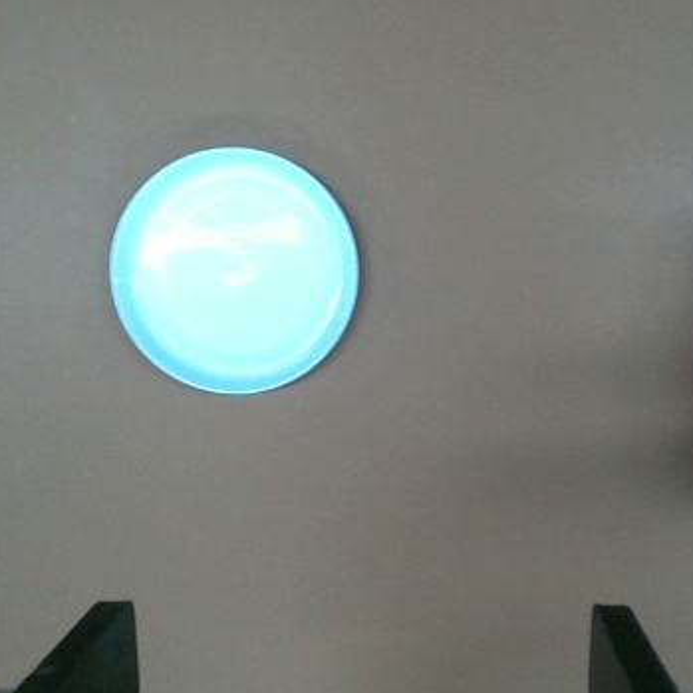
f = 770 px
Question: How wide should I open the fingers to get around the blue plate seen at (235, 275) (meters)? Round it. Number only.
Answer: 0.19

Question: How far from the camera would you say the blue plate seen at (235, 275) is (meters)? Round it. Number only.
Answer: 0.60

